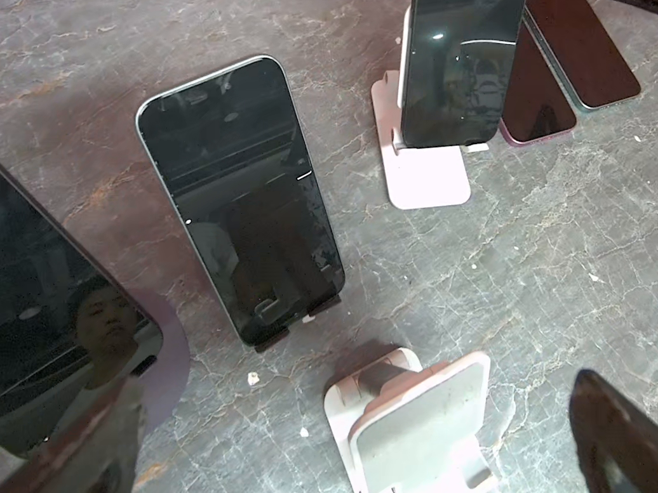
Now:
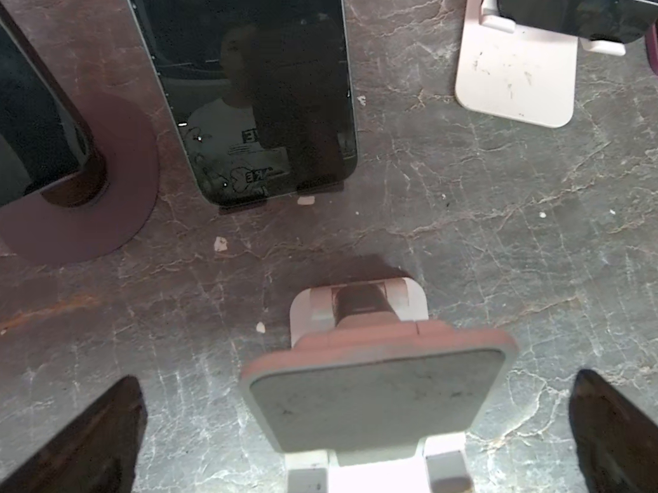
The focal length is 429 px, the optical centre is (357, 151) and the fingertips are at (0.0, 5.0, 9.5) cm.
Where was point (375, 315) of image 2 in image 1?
[400, 375]
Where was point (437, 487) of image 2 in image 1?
[471, 483]
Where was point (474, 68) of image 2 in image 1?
[397, 180]
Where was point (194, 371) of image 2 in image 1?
[262, 491]
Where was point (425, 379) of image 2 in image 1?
[448, 396]
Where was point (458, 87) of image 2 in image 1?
[391, 195]
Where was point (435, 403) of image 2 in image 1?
[456, 411]
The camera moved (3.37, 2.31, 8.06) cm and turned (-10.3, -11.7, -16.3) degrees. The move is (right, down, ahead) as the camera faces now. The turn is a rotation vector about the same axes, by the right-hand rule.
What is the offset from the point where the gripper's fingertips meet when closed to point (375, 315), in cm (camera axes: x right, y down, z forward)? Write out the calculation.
Match in image 1: (400, 375)
Lens distortion: small, but non-square pixels can throw off triangulation
Depth by eye: about 13.3 cm
Right of the camera: about 0.6 cm
Down from the camera: about 4.8 cm
From the fingertips = (right, down, depth) - fingertips = (0.6, 4.8, 13.3) - (0.0, 5.0, 9.5) = (0.6, -0.2, 3.8) cm
Would closing now pinch that exact spot? no
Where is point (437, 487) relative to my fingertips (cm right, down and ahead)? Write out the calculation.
Match in image 1: (471, 483)
Lens distortion: small
Corrected for the turn = (471, 483) rotated by (10.3, 11.7, 16.3) degrees = (466, 415)
Parallax in y = 415 - 487 = -72 px
Pixels from centre = 415 - 151 = 264 px
Depth = (focal length * move down - pixels from centre * move ahead) / parallax = (429 * 2.31 - 264 * 8.06) / (-72) = (990.99 - 2127.84) / (-72) = -1136.85 / (-72) = 15.8 cm
Right of the camera: about 3.0 cm
Down from the camera: about 11.6 cm
From the fingertips = (right, down, depth) - fingertips = (3.0, 11.6, 15.8) - (0.0, 5.0, 9.5) = (3.0, 6.6, 6.3) cm
Would closing now pinch that exact spot? no
